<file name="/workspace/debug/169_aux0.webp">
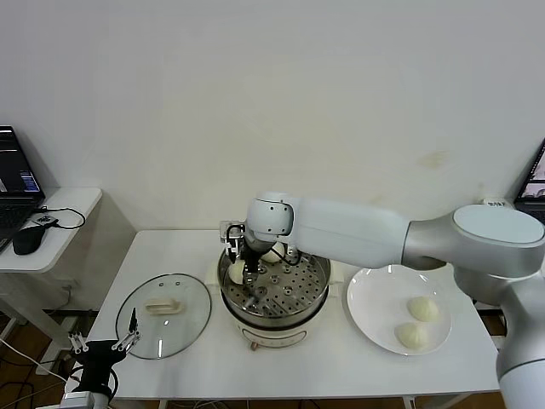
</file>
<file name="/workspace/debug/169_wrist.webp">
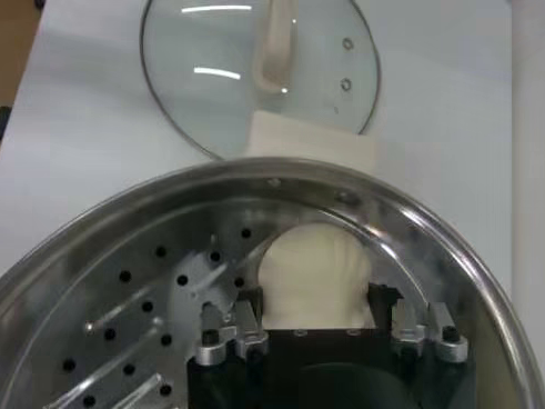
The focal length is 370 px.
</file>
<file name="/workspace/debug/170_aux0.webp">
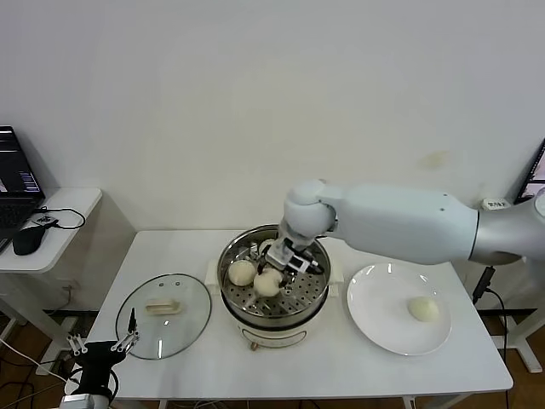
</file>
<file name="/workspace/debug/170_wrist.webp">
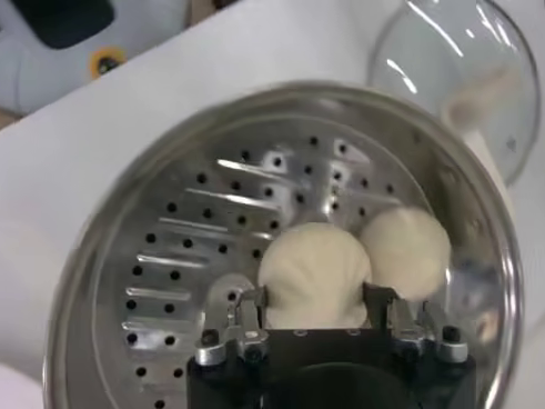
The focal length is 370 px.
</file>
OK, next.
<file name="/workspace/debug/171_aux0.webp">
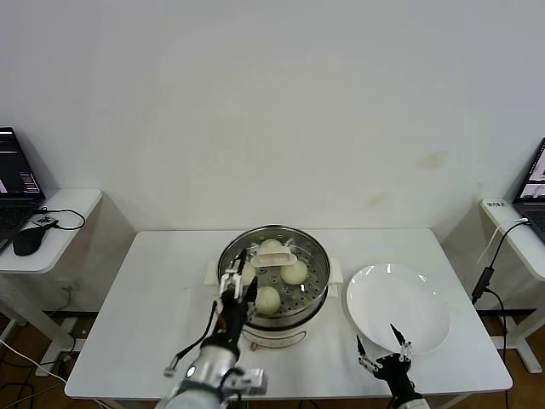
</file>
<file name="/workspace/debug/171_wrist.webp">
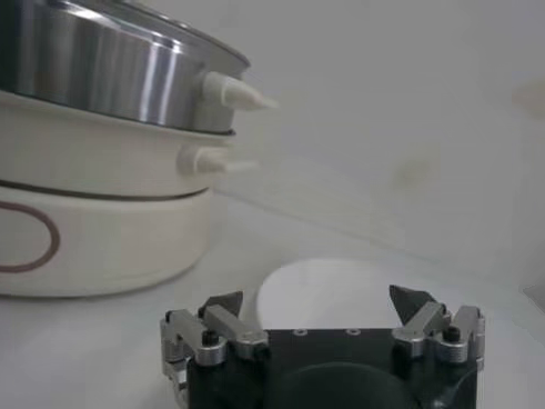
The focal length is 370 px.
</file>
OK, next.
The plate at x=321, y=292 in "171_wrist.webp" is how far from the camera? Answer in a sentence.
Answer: From the lens, the plate at x=321, y=292 in "171_wrist.webp" is about 39.5 cm away.
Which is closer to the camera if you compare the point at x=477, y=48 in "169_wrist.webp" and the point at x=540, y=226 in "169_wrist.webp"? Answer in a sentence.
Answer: Of the point at x=477, y=48 in "169_wrist.webp" and the point at x=540, y=226 in "169_wrist.webp", the lower depth value goes to the point at x=540, y=226 in "169_wrist.webp".
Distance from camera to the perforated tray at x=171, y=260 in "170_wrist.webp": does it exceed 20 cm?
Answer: Yes
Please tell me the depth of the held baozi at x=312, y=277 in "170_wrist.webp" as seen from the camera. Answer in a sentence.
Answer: Relative to the camera, the held baozi at x=312, y=277 in "170_wrist.webp" sits at a depth of 22.2 cm.
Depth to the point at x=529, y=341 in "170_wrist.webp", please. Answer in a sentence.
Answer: The point at x=529, y=341 in "170_wrist.webp" has a depth from the camera of 52.2 cm.
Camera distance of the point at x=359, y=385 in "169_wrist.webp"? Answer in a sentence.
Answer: The camera sees the point at x=359, y=385 in "169_wrist.webp" at a depth of 12.6 cm.
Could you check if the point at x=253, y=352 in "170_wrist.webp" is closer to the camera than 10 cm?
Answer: No
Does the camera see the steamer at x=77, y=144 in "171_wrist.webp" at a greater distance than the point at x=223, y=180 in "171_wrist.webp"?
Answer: No
